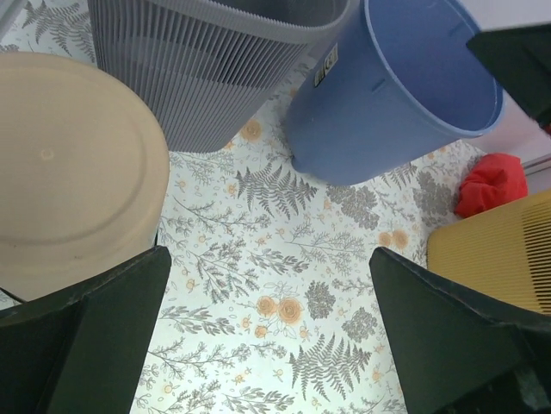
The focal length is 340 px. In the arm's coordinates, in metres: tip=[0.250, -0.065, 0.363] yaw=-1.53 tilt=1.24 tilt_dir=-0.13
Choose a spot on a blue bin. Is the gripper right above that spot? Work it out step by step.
Blue bin: at (388, 95)
Where the gripper would land: (159, 300)
Offset right in the image ≈ 0.190 m
Offset up in the image ≈ 0.214 m
Image right, in the arm's axes = (cos(yaw), sin(yaw)) = (cos(-1.53), sin(-1.53)) = (0.041, -0.999)
Image up, in the arm's axes = (-sin(yaw), cos(yaw)) = (0.999, 0.041)
Move = offset right × image right + offset up × image up = 0.190 × (0.041, -0.999) + 0.214 × (0.999, 0.041) = (0.222, -0.181) m
Goal = tip + move = (0.250, -0.065) + (0.222, -0.181) = (0.472, -0.246) m
Length of the move = √(0.222² + (-0.181)²) = 0.286 m
Lined up (within 0.02 m)? 0.286 ≥ 0.02, so no
